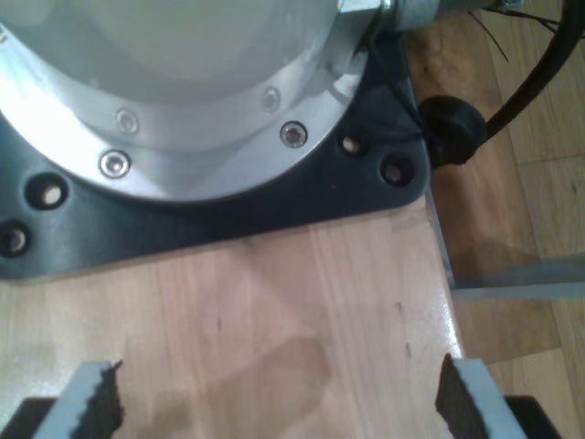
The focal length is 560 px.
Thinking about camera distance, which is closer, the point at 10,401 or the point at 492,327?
the point at 10,401

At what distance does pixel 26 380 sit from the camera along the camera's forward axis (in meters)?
0.170

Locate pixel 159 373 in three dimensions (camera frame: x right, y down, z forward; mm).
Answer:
(-42, 47, 175)

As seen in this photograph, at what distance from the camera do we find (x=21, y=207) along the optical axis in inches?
6.76

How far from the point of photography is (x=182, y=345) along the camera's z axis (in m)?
0.177

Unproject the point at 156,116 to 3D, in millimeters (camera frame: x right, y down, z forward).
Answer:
(-26, -20, 107)

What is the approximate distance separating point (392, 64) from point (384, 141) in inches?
1.05

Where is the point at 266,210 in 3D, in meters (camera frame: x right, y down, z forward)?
(-0.008, -0.004, 0.165)

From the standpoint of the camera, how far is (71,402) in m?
0.109

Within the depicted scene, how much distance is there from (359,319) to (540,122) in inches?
40.51

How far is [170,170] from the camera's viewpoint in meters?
0.145

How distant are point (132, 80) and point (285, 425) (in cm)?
12.6

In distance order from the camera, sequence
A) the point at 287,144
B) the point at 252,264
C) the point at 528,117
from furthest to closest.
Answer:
the point at 528,117, the point at 252,264, the point at 287,144

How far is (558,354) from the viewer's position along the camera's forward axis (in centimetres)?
98.2

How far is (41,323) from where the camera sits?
0.172 m

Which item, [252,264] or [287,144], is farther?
[252,264]

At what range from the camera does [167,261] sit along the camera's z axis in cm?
18.0

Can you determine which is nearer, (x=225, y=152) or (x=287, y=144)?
(x=225, y=152)

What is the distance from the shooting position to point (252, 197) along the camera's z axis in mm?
165

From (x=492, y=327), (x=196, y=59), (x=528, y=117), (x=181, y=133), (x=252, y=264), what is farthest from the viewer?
(x=528, y=117)

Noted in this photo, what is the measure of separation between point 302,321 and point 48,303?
0.079m

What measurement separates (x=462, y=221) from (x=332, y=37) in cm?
99.0

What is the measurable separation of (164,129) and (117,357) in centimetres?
9.0
